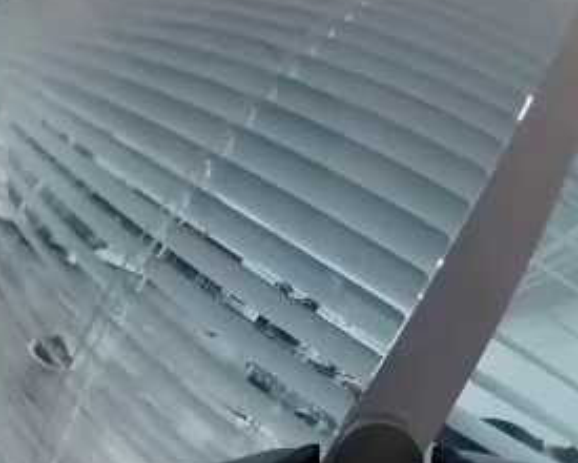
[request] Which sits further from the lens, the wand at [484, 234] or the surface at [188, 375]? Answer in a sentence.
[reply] Ranking the surface at [188, 375] and the wand at [484, 234] by depth, the farther comes out as the surface at [188, 375].
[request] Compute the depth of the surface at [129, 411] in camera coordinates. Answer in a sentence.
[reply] The z-distance from the camera to the surface at [129, 411] is 0.151 meters.
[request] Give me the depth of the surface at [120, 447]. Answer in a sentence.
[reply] Relative to the camera, the surface at [120, 447] sits at a depth of 0.143 meters.
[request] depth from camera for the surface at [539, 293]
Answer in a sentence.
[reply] The distance from the camera to the surface at [539, 293] is 0.115 meters.
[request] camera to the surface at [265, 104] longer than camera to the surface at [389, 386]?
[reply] yes
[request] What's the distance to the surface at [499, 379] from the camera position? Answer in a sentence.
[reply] From where the picture was taken, the surface at [499, 379] is about 0.106 meters away.
